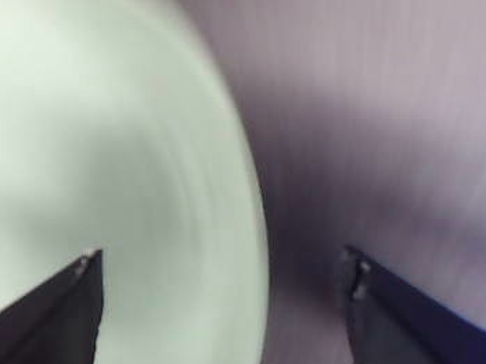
pre-approach gripper alignment for the plate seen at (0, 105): left by 7.5 centimetres / up by 0.8 centimetres
the plate ahead of fingertips along the gripper's pointing direction: 9.7 centimetres
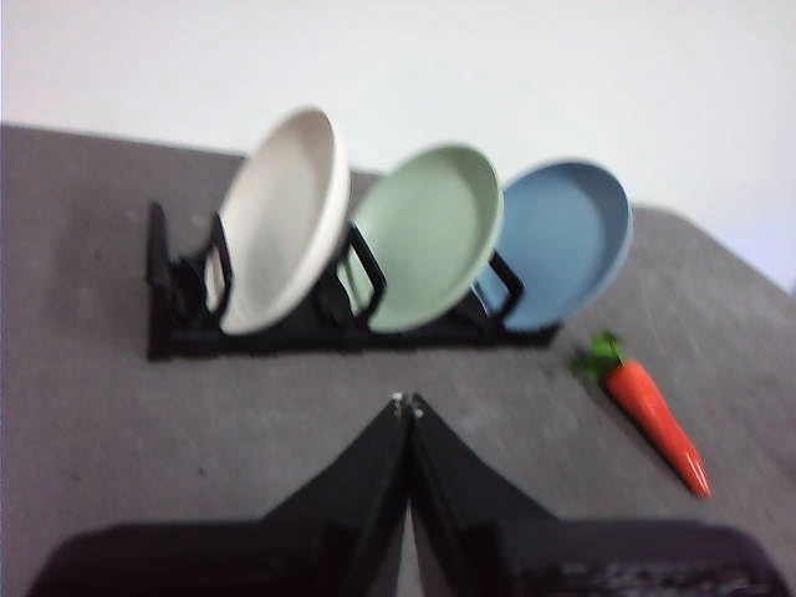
the rack seen at (325, 323) ahead of fingertips along the gripper's pointing direction: 38.4 centimetres
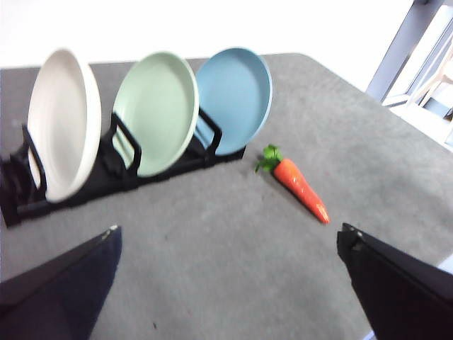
the rack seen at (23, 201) ahead of fingertips along the gripper's pointing direction: 28.6 centimetres
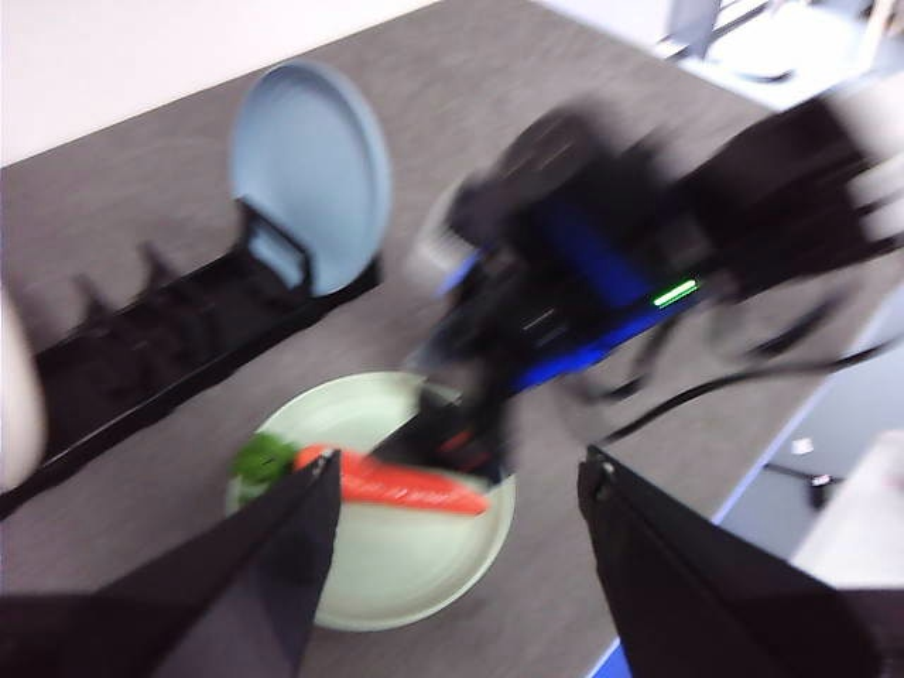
the carrot ahead of fingertips along the gripper's pointing direction: 30.1 centimetres
